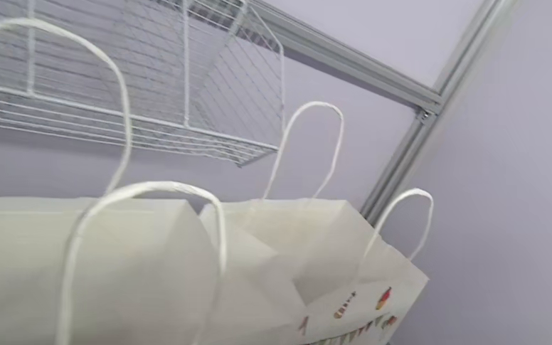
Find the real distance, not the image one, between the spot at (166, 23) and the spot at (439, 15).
Approx. 43.3cm
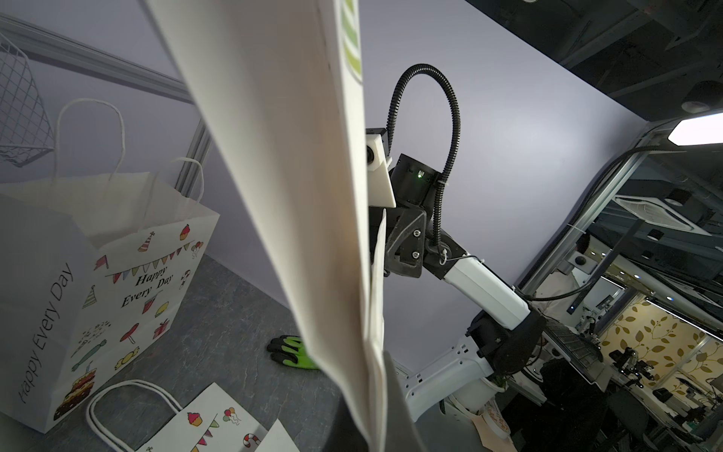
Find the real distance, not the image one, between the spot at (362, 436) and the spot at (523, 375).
Approx. 145.2cm
